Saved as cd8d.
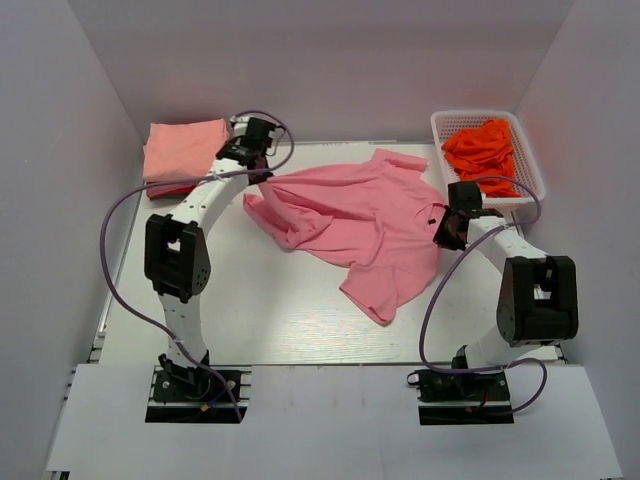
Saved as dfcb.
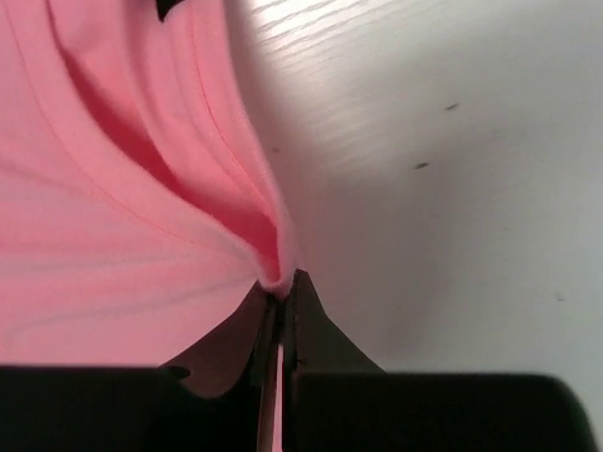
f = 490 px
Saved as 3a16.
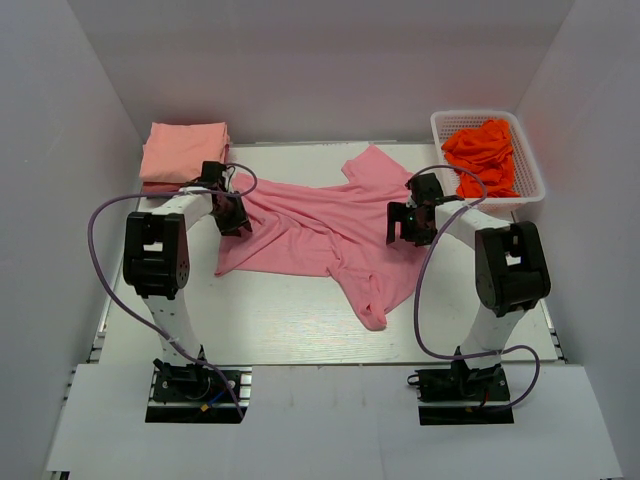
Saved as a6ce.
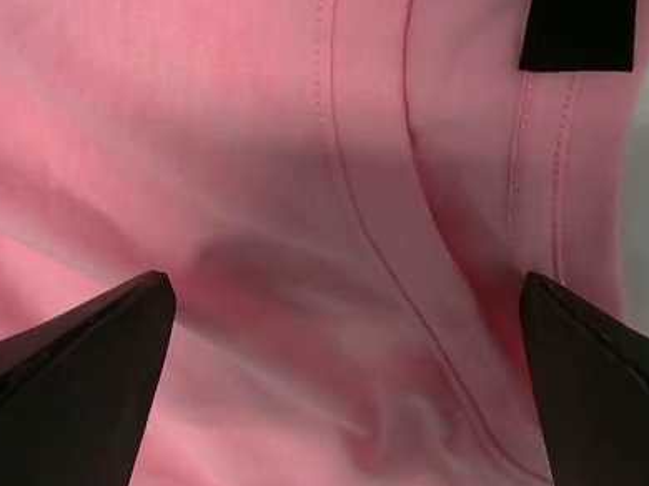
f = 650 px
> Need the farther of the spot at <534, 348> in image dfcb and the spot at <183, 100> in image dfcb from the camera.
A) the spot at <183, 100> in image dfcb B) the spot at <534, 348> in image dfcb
B)
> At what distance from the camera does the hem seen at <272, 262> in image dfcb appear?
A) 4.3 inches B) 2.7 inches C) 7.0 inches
C)
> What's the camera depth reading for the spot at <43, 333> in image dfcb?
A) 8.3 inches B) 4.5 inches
A)
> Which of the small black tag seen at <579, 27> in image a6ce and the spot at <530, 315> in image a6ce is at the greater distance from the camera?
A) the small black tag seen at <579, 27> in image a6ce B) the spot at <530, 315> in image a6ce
B)
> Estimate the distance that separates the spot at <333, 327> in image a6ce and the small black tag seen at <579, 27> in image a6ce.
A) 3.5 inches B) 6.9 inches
A)
